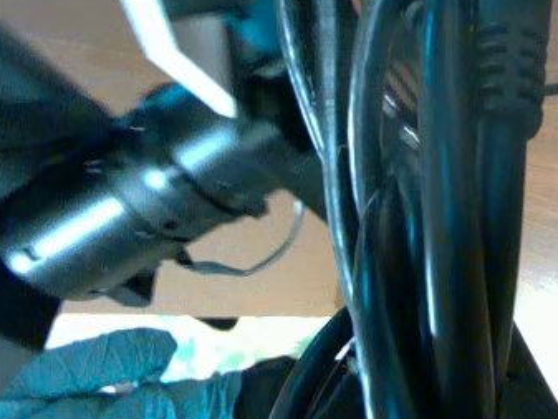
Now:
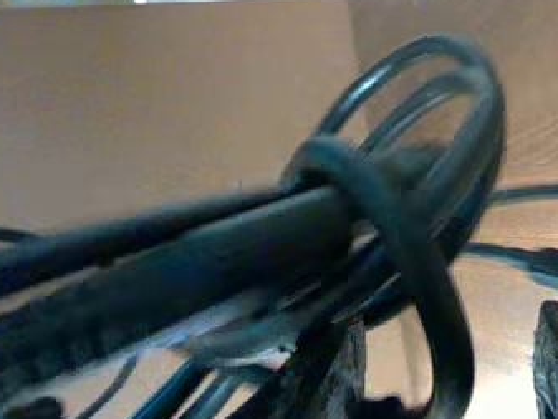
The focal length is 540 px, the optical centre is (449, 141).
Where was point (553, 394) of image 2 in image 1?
on the gripper
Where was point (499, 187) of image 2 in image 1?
hidden
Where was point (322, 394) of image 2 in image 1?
on the gripper
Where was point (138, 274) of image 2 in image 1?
on the gripper
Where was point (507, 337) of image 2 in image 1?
hidden
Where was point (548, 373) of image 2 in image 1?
on the gripper
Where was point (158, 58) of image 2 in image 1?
out of view
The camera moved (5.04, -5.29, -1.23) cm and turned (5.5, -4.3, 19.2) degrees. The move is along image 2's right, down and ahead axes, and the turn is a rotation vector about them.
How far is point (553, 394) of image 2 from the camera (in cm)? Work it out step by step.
Match in image 1: it moves with the camera, so can't triangulate
Estimated depth ~ 7.7 cm
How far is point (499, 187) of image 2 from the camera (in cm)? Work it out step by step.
Match in image 1: hidden, so can't triangulate
Estimated depth ~ 53.1 cm
